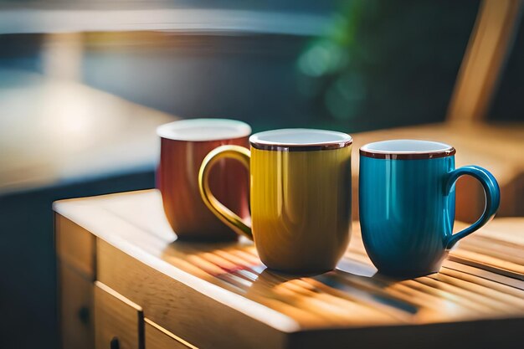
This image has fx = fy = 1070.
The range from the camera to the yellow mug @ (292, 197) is 835 millimetres.
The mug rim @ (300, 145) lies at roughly 826 millimetres from the camera.
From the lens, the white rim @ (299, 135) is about 901 millimetres away.
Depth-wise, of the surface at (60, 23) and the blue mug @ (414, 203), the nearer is the blue mug @ (414, 203).
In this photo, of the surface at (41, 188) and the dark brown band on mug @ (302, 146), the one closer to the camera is the dark brown band on mug @ (302, 146).
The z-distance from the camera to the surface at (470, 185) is 1013 millimetres.
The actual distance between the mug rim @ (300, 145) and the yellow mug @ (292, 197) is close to 42 millimetres.
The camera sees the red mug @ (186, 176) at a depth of 929 millimetres.
